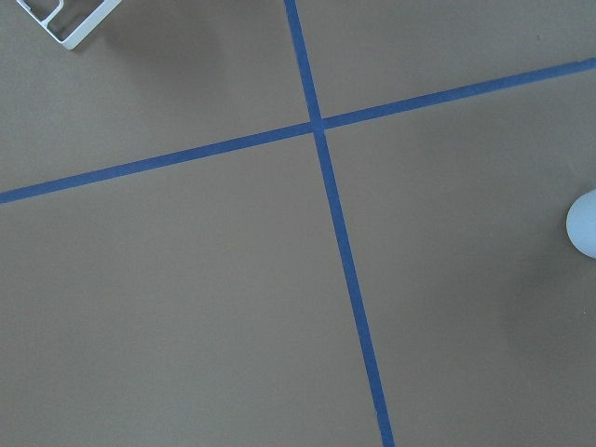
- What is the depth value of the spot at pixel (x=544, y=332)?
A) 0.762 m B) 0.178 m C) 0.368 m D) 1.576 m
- C
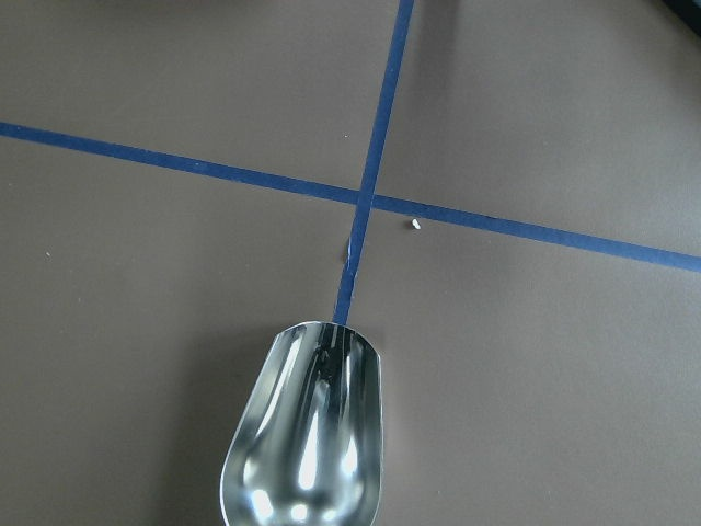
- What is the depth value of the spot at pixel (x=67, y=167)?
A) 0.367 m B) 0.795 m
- A
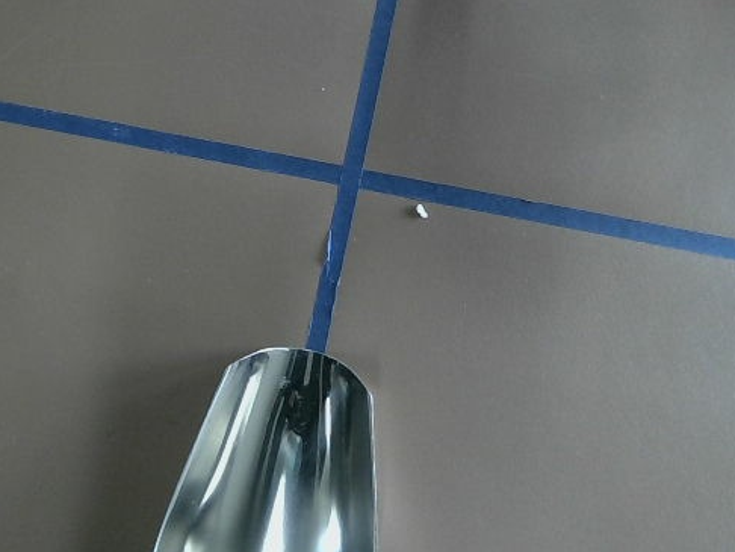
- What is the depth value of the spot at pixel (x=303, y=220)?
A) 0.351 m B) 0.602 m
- A
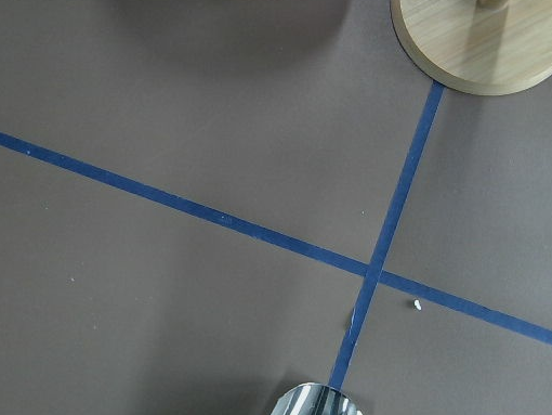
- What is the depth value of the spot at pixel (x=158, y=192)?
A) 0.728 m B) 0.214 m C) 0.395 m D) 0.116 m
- C
